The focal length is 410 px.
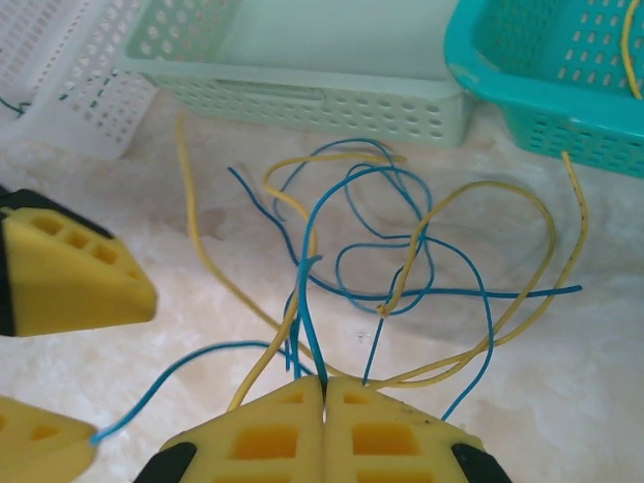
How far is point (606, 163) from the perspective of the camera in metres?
0.23

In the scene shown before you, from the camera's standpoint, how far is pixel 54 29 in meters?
0.46

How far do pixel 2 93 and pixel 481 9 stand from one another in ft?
1.63

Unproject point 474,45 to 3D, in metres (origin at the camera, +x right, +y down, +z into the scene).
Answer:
(0.070, -0.090, 0.185)

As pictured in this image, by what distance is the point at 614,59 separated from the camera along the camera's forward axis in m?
0.27

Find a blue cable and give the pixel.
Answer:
(303, 277)

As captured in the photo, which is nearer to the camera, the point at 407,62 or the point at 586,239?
the point at 586,239

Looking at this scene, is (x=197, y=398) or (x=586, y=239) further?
(x=197, y=398)

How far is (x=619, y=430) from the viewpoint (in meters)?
0.21

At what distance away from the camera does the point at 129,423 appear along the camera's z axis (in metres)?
0.30

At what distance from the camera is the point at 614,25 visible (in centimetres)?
26.9

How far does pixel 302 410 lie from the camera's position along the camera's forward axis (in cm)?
7.4

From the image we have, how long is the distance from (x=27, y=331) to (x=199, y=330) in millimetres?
138

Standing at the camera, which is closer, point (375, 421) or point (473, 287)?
point (375, 421)

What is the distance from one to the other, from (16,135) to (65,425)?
244 millimetres

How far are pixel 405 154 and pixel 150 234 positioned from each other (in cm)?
21.8

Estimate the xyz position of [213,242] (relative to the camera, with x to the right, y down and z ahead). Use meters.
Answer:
(-0.085, 0.000, 0.322)

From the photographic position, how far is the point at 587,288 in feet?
0.76
